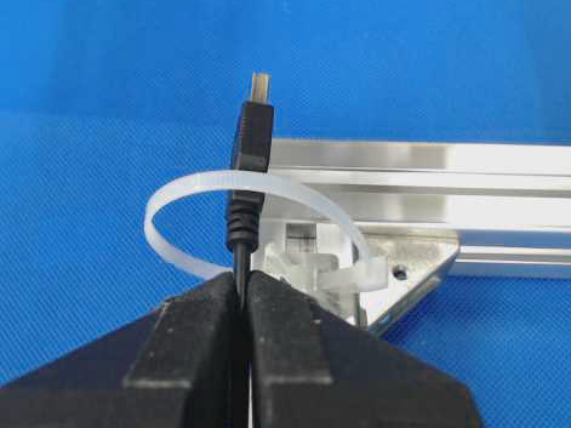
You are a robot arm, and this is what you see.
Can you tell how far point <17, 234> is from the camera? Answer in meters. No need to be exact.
Roughly 0.24 m.

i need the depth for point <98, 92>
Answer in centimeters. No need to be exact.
Roughly 27 cm.

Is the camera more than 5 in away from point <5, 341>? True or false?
True.

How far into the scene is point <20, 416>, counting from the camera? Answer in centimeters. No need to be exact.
Roughly 8 cm.

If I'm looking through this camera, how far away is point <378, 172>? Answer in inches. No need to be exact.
Roughly 9 in.

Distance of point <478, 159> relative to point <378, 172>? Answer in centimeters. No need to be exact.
Roughly 3 cm.

